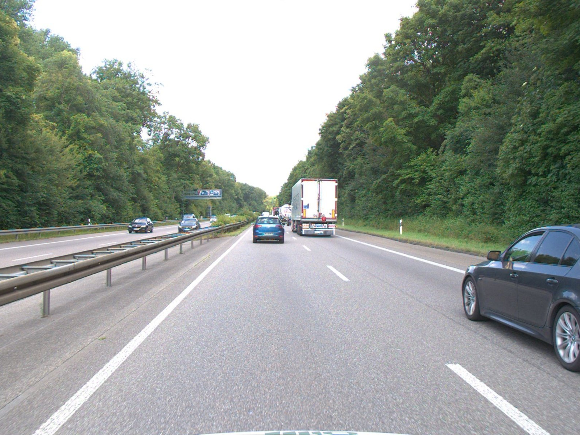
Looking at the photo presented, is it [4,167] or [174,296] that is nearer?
[174,296]

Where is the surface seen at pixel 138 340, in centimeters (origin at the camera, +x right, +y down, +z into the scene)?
(-186, 144, 715)

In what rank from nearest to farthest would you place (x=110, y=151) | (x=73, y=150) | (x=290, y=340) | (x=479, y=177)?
1. (x=290, y=340)
2. (x=479, y=177)
3. (x=73, y=150)
4. (x=110, y=151)

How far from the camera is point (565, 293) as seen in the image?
623cm

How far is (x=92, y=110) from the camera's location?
217 ft

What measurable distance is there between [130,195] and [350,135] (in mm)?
29754

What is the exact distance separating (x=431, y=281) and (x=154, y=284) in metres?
6.36

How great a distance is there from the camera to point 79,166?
5830 cm

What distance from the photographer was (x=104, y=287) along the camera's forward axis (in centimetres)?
1352

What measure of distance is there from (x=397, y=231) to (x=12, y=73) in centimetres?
2717

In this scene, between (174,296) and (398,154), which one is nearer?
(174,296)

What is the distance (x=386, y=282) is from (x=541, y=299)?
6.82 metres

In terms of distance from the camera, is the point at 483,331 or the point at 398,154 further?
the point at 398,154

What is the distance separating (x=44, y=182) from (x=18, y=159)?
11.0ft

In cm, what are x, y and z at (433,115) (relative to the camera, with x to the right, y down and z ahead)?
(1202, -810, 4908)

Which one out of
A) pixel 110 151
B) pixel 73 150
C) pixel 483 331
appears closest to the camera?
pixel 483 331

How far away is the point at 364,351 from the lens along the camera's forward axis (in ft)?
21.8

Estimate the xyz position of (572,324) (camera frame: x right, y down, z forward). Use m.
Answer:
(2.92, 1.05, 6.09)

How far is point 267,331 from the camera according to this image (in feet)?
25.3

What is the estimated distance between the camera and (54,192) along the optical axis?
46.6m

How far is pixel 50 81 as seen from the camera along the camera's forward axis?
61.8 meters

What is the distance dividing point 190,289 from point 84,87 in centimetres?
5711

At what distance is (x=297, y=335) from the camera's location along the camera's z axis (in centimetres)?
753
